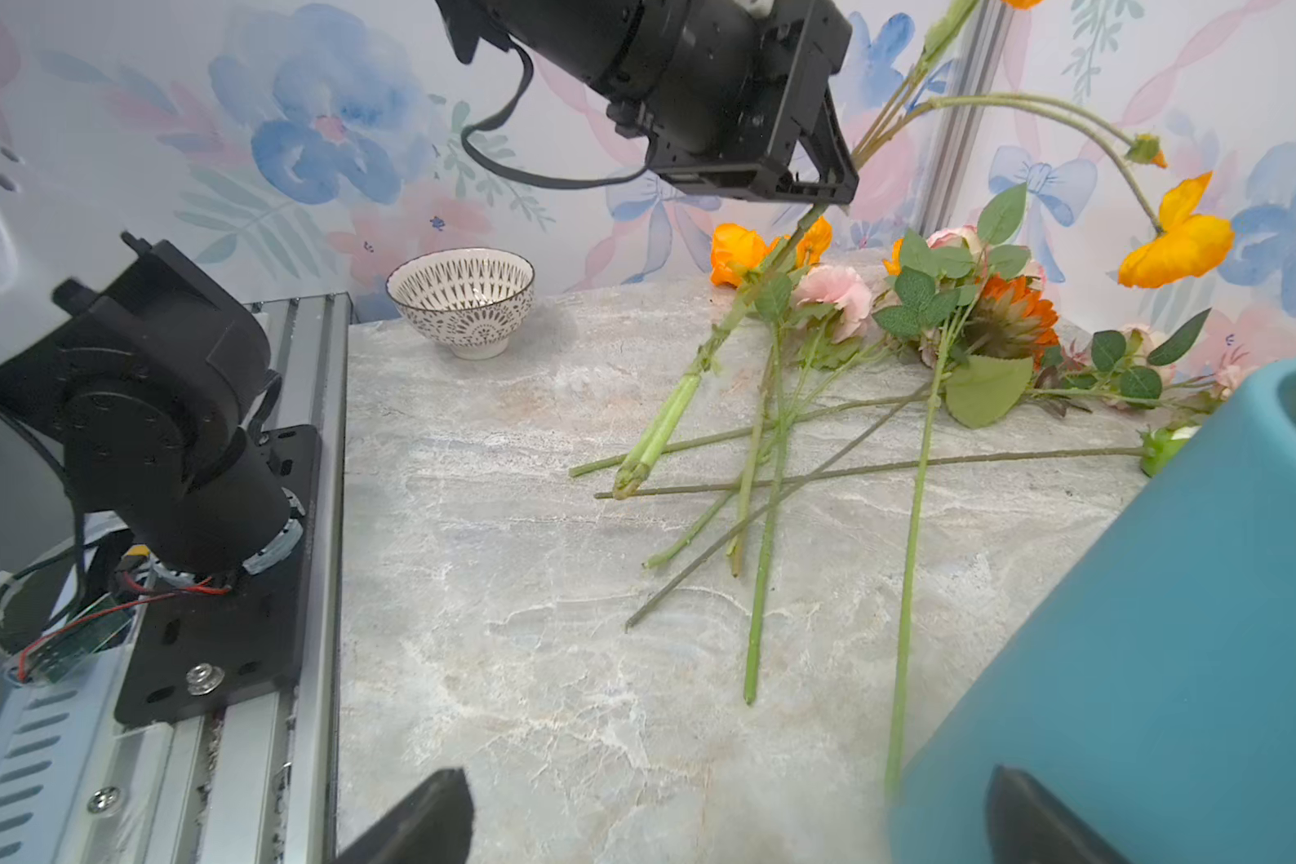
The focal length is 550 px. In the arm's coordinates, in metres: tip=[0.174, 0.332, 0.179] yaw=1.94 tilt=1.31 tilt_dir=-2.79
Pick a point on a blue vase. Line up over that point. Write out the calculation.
Blue vase: pixel (1274, 685)
Spot straight below the gripper: below the picture
Error right in the picture ≈ 0.098 m
Error up in the picture ≈ 0.013 m
Picture right, in the arm's axes = (cos(yaw), sin(yaw)) = (cos(1.94), sin(1.94)) = (-0.361, 0.933)
Picture up, in the arm's axes = (-sin(yaw), cos(yaw)) = (-0.933, -0.361)
Move = error right × picture right + error up × picture up = 0.098 × (-0.361, 0.933) + 0.013 × (-0.933, -0.361) = (-0.048, 0.087) m
New position = tip + move = (0.174, 0.332) + (-0.048, 0.087) = (0.126, 0.419) m
Distance to move = √((-0.048)² + 0.087²) = 0.099 m
Lined up to begin with (within 0.02 m)? 0.099 ≥ 0.02, so no
